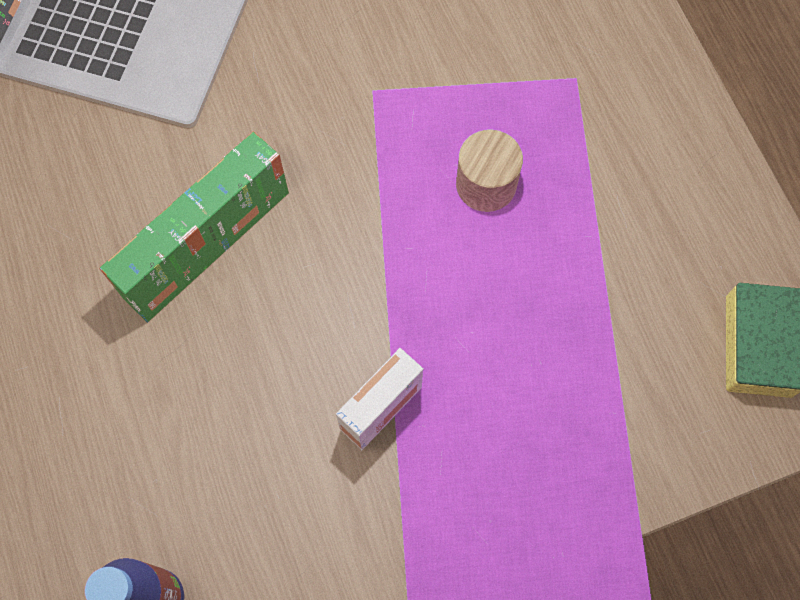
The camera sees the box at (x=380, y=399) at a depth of 844 mm.
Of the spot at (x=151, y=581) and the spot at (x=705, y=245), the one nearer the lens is the spot at (x=151, y=581).
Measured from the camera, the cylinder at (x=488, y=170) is 923 mm away.
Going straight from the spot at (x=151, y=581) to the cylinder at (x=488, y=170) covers 452 mm.
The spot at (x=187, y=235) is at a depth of 877 mm.
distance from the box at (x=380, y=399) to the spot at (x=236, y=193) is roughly 221 mm
